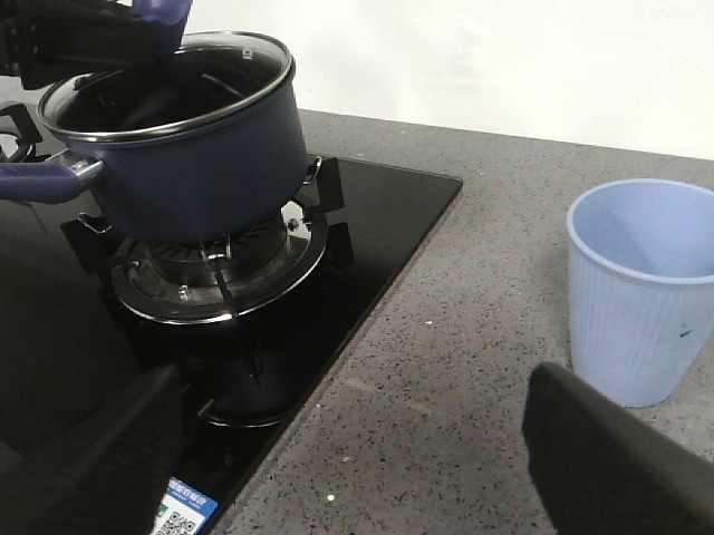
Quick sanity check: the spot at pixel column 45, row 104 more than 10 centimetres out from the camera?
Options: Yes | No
Yes
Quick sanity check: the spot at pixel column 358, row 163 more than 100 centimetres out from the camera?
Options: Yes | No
No
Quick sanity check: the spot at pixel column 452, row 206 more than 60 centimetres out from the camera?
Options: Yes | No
No
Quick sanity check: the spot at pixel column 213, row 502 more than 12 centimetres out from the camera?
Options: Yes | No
Yes
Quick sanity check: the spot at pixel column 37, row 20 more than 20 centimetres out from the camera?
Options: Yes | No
Yes
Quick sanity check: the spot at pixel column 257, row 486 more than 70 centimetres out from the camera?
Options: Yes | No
No
